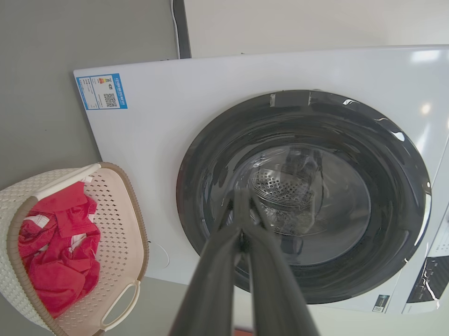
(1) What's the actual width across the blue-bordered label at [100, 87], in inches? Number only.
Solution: 2.5
